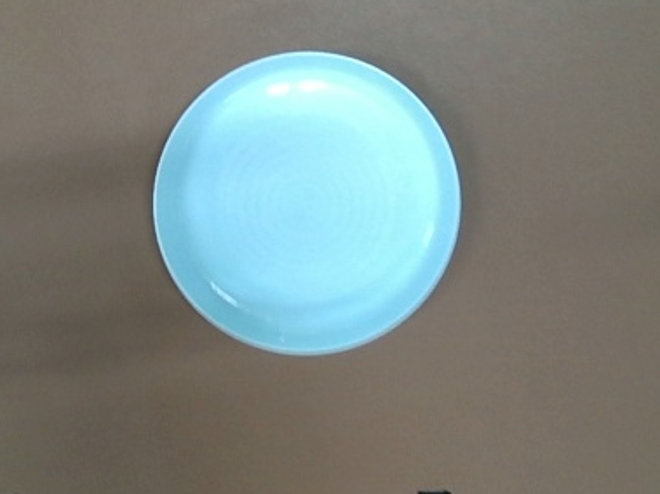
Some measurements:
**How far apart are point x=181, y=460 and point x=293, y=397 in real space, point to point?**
9.2 cm.

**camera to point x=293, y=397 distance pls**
45.5 cm.

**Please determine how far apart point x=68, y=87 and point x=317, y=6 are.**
15.8 cm.

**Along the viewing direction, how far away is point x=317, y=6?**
39.8 cm.

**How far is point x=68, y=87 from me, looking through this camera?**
40.0 cm.

